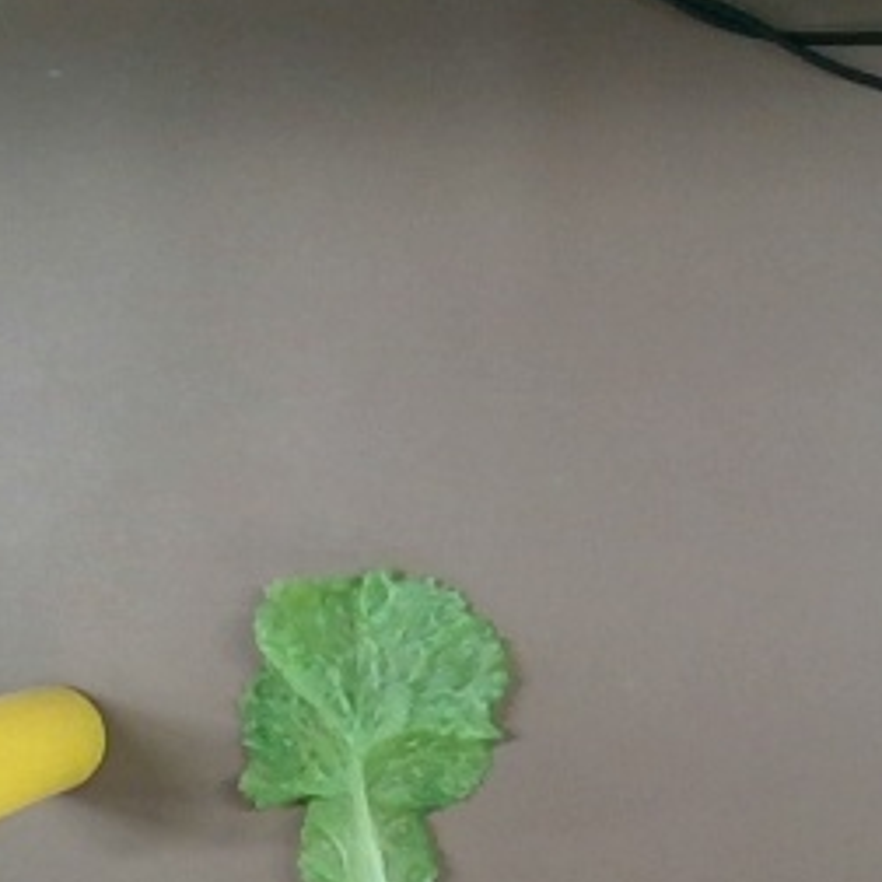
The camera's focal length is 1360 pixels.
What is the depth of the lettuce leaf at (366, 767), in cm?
59.3
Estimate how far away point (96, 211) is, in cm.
60.3
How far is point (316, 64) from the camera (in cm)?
59.6
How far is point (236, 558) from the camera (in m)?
0.60
